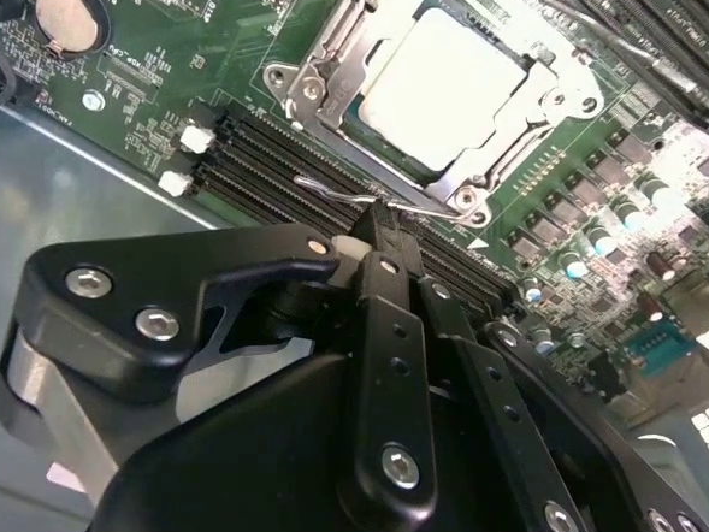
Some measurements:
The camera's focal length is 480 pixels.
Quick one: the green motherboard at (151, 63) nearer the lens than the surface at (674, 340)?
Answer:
Yes
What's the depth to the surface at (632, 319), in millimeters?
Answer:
218 millimeters
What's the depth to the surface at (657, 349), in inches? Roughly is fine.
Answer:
9 inches
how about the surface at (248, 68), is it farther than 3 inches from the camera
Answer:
Yes
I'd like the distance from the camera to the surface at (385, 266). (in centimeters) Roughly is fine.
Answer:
12 centimeters
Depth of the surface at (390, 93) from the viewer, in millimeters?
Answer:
159 millimeters
